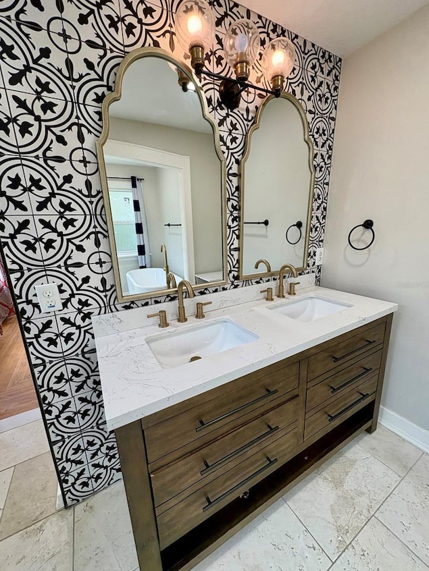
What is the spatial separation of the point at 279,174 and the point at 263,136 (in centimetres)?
26

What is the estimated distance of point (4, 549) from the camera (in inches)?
44.0

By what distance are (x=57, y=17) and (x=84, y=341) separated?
1.29m

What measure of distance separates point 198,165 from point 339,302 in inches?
47.5

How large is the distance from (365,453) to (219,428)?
1236mm

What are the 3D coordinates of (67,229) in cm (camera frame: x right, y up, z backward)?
(-63, 24, -104)

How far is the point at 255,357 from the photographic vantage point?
3.07 feet

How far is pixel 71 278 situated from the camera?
3.55 feet

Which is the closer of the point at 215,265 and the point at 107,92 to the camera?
the point at 107,92

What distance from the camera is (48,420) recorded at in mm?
1164

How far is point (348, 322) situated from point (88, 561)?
1616mm

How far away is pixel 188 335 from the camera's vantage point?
1236 mm

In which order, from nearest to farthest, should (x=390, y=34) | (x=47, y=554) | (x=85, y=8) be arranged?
(x=85, y=8)
(x=47, y=554)
(x=390, y=34)

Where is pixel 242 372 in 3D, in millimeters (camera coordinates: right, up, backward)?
(104, -321, -884)

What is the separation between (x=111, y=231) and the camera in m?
1.11

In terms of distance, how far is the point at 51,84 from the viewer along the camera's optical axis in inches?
36.1

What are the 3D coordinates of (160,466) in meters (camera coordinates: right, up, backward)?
(-0.18, -0.62, -0.82)

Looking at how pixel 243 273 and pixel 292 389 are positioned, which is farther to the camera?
pixel 243 273

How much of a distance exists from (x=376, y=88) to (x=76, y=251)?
6.44 ft

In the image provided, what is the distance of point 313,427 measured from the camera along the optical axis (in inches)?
49.9

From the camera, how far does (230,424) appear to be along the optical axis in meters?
0.95

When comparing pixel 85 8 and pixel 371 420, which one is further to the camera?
pixel 371 420

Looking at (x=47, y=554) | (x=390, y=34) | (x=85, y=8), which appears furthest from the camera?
(x=390, y=34)
